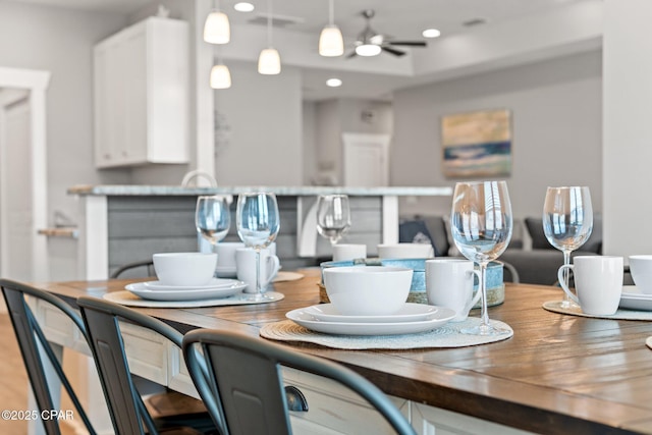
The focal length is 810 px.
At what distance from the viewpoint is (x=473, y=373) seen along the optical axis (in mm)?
965

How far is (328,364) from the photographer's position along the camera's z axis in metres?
0.84

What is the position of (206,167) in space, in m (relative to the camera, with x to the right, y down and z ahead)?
(-0.98, -0.41, 6.58)

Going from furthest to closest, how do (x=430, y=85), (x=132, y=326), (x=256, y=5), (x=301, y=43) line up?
(x=430, y=85) → (x=301, y=43) → (x=256, y=5) → (x=132, y=326)

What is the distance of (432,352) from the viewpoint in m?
1.10

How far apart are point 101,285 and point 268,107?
6.41 meters

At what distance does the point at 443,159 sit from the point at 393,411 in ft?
30.1

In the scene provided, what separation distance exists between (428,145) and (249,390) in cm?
937

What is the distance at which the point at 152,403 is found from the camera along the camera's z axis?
10.8 feet

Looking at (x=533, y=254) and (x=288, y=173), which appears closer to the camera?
(x=533, y=254)

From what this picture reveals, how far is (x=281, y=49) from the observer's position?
825cm

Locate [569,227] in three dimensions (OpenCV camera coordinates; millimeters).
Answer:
(476, 20, 1575)

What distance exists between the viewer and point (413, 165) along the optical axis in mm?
10438

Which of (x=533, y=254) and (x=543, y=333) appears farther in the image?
(x=533, y=254)

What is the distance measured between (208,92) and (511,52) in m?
3.26

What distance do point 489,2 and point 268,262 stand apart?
5.64 meters

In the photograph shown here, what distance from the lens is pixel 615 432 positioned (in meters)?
0.73

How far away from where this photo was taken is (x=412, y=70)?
938 centimetres

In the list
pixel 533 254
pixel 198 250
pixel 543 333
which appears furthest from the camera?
pixel 533 254

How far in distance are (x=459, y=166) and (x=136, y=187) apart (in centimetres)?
632

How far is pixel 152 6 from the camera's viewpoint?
276 inches

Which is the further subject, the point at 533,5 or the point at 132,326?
the point at 533,5

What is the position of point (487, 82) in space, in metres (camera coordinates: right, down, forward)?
(1.84, -1.54, 9.20)
